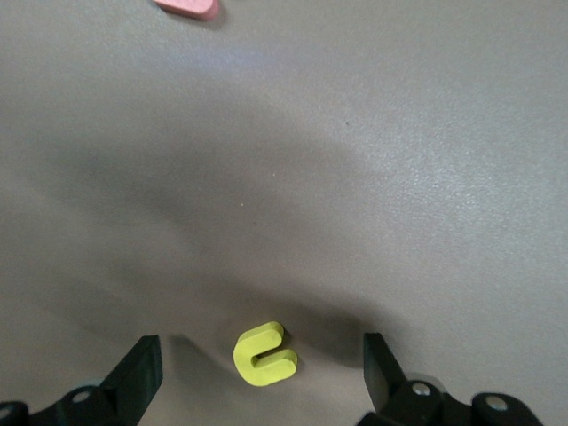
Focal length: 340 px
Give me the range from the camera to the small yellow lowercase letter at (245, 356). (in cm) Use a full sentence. In camera coordinates, the small yellow lowercase letter at (245, 356) has a depth of 14.5 cm.
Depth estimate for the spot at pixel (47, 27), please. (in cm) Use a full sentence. Seen from the camera, the spot at pixel (47, 27) lies at a depth of 13.8 cm.
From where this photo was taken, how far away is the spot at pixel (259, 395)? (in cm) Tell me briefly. The spot at pixel (259, 395) sits 15.6 cm from the camera.
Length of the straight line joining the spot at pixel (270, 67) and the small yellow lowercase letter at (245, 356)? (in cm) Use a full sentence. The distance from the spot at pixel (270, 67) to the small yellow lowercase letter at (245, 356) is 11.9 cm.
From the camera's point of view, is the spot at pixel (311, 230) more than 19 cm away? no
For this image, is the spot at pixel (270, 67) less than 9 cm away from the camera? no
